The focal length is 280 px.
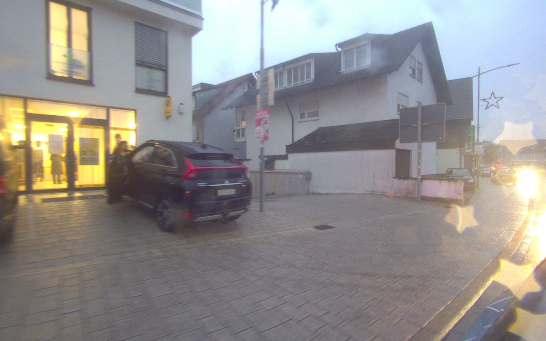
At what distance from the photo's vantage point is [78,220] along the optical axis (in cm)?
545

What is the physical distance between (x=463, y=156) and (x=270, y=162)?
22581mm

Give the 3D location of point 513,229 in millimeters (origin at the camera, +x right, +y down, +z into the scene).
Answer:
(6142, 1507, 7111)

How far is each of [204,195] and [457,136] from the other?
105 feet

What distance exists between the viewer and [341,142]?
1486cm

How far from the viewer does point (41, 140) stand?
28.2 ft

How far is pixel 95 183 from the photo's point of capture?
9.56 m

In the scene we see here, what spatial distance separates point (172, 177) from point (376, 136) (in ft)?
37.9

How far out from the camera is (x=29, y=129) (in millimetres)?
8407

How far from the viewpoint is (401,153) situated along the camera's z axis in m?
14.0

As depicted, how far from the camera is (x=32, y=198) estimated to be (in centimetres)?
722

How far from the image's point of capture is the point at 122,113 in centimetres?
1032

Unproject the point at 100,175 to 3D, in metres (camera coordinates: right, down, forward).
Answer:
(-5.76, 0.27, 9.64)

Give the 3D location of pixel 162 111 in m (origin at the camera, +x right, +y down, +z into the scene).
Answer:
(-4.08, -2.04, 10.80)

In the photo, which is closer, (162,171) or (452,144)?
(162,171)

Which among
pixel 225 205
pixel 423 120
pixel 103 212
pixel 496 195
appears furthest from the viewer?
pixel 496 195

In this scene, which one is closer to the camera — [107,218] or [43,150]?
[107,218]

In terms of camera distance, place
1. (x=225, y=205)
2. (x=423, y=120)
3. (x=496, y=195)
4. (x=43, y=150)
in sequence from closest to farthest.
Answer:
1. (x=225, y=205)
2. (x=43, y=150)
3. (x=423, y=120)
4. (x=496, y=195)

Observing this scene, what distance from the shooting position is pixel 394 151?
13.1 m

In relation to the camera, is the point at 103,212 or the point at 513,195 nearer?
the point at 103,212

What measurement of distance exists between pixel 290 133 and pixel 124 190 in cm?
1634

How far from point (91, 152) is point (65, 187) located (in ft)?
4.35

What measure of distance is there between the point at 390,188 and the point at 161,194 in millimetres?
11032
